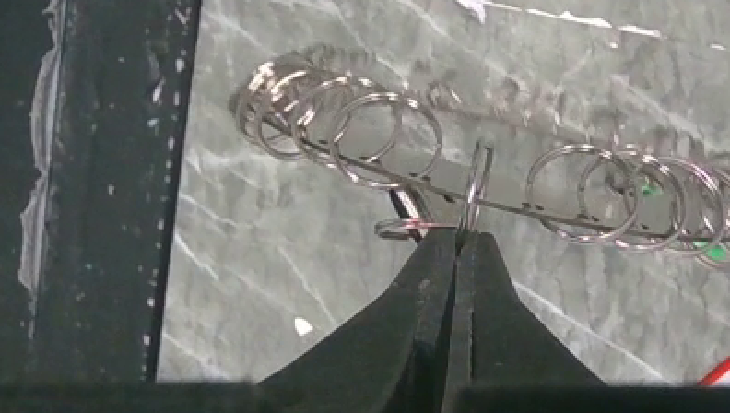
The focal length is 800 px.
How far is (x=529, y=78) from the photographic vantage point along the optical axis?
0.355 m

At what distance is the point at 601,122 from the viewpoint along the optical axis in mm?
350

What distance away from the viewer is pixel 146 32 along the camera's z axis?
39.8 cm

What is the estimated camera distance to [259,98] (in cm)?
39.2

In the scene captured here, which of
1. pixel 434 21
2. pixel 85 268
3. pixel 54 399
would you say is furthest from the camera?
pixel 85 268

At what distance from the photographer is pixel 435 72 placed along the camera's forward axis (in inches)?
14.41

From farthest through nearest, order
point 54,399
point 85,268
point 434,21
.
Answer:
point 85,268 > point 434,21 > point 54,399

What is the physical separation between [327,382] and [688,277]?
31.4cm

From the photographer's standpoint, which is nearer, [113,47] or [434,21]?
[434,21]

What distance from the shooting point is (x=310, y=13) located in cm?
37.6

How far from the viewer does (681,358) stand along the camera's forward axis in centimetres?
36.4

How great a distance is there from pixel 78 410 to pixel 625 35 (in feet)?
1.112

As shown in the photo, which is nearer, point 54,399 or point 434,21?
point 54,399

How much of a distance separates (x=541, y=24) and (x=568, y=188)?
7.6cm

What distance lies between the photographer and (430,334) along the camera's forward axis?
0.310 feet

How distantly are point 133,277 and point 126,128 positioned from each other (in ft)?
0.250

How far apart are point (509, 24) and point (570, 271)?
0.118m

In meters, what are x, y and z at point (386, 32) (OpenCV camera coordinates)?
(0.011, -0.081, 0.368)

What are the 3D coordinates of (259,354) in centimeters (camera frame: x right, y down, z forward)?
(-5.1, 7.4, 42.3)

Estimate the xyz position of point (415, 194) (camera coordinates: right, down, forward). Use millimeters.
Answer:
(25, -6, 381)

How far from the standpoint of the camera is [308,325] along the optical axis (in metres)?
0.412

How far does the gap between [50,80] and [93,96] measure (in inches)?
0.89
